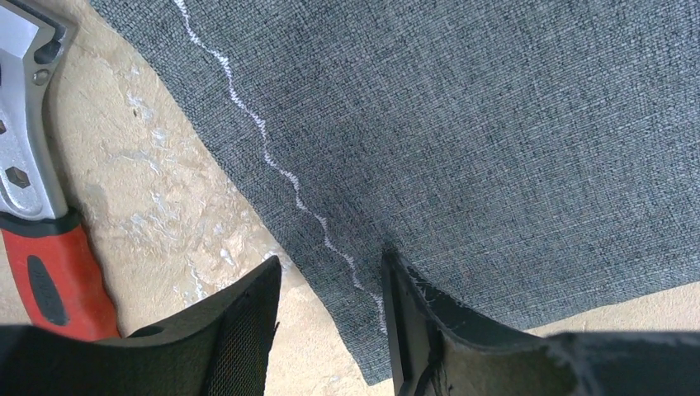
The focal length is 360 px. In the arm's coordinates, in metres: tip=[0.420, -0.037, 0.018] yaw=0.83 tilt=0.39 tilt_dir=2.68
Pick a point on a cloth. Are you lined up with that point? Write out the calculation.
Cloth: pixel (462, 131)
Spot straight below the gripper: (337, 259)
Offset right in the image ≈ 0.045 m
Offset up in the image ≈ 0.056 m
Image right, in the arm's axes = (cos(yaw), sin(yaw)) = (cos(0.83), sin(0.83)) = (0.675, 0.738)
Image up, in the arm's axes = (-sin(yaw), cos(yaw)) = (-0.738, 0.675)
Move = offset right × image right + offset up × image up = 0.045 × (0.675, 0.738) + 0.056 × (-0.738, 0.675) = (-0.011, 0.071) m
Target = tip + move = (0.420, -0.037) + (-0.011, 0.071) = (0.409, 0.034) m
Length of the move = √((-0.011)² + 0.071²) = 0.072 m
Lined up (within 0.02 m)? 0.072 ≥ 0.02, so no
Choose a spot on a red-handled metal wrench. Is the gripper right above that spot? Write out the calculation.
Red-handled metal wrench: pixel (57, 274)
Spot straight below the gripper: (337, 259)
Offset right in the image ≈ -0.120 m
Offset up in the image ≈ -0.008 m
Image right, in the arm's axes = (cos(yaw), sin(yaw)) = (cos(0.83), sin(0.83)) = (0.675, 0.738)
Image up, in the arm's axes = (-sin(yaw), cos(yaw)) = (-0.738, 0.675)
Move = offset right × image right + offset up × image up = -0.120 × (0.675, 0.738) + (-0.008) × (-0.738, 0.675) = (-0.075, -0.094) m
Target = tip + move = (0.420, -0.037) + (-0.075, -0.094) = (0.345, -0.131) m
Length of the move = √((-0.075)² + (-0.094)²) = 0.120 m
Lined up (within 0.02 m)? 0.120 ≥ 0.02, so no
